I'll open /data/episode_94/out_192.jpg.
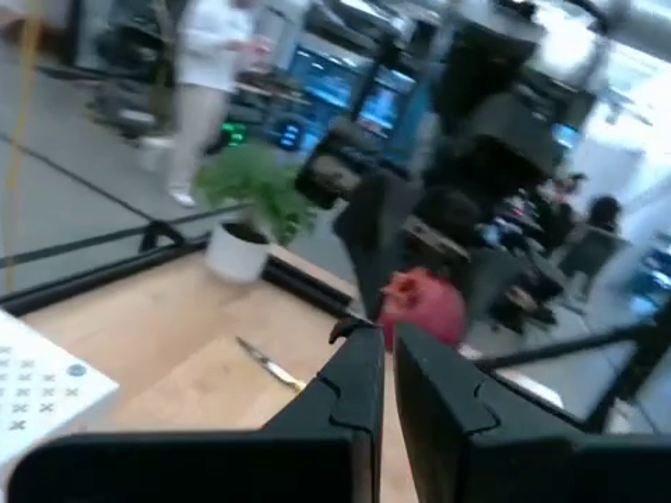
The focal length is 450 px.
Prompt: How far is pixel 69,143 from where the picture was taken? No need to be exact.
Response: The depth is 12 feet.

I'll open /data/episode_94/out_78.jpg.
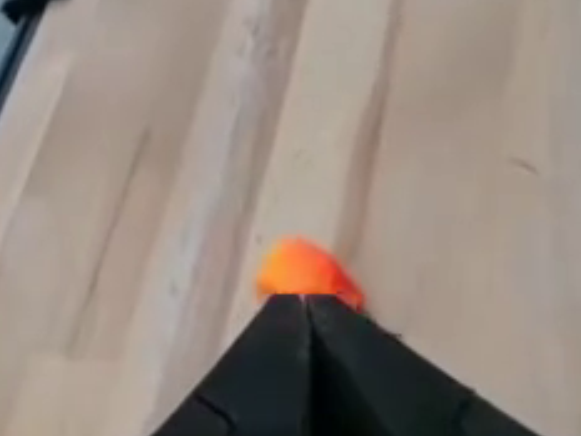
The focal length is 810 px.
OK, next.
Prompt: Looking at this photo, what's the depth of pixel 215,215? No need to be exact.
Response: 1 foot or so.

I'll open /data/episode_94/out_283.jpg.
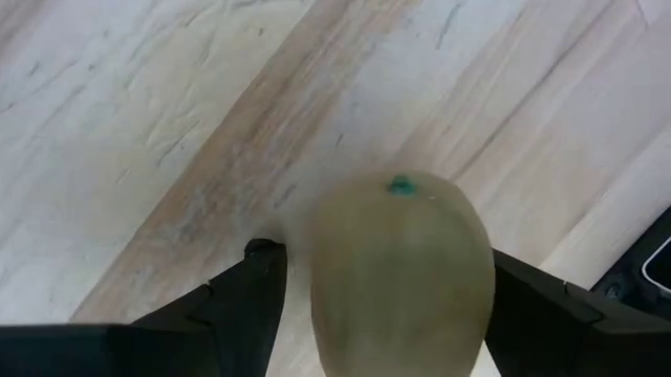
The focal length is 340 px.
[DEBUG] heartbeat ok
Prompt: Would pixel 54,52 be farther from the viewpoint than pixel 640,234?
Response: No

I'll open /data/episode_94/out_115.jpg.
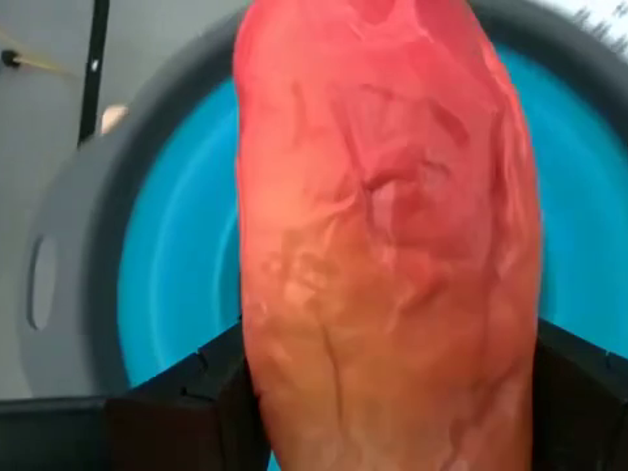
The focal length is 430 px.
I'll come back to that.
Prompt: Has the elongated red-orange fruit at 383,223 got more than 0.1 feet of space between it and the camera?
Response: Yes

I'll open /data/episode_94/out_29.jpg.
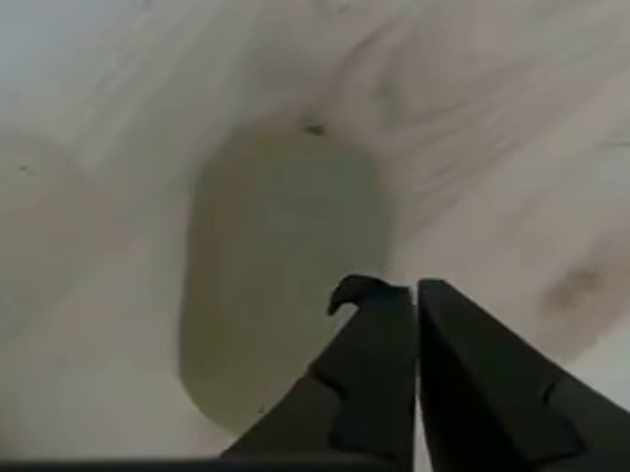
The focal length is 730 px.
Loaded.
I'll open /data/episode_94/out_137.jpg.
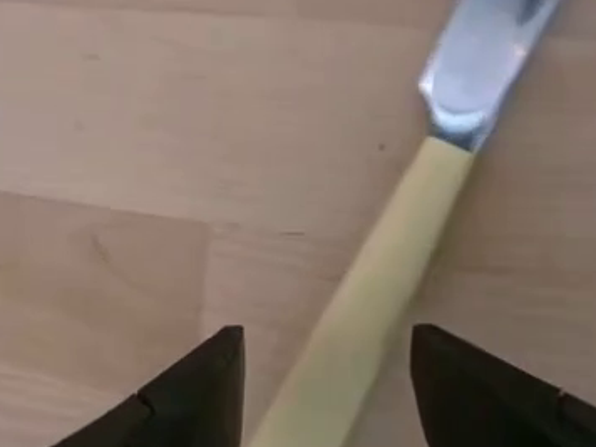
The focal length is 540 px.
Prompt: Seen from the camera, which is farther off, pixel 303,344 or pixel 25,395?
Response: Pixel 25,395, by depth.

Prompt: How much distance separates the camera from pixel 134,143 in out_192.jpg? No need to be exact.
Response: Its depth is about 14 feet.

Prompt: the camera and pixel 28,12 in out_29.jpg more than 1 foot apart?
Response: No

